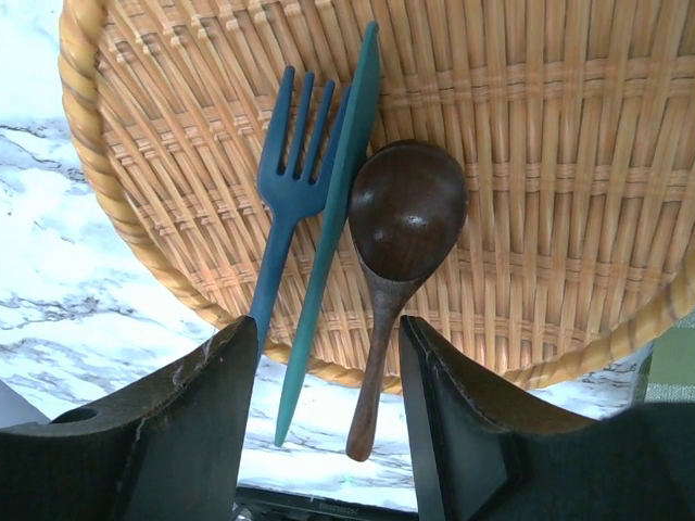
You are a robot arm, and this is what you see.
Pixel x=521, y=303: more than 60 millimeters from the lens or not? yes
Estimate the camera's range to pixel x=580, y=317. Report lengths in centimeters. 14.4 centimeters
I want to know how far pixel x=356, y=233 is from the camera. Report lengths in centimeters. 12.5 centimeters
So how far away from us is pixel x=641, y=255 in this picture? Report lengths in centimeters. 12.3 centimeters
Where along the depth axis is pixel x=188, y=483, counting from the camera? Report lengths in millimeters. 83 millimeters
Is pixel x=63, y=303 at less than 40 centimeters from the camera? yes
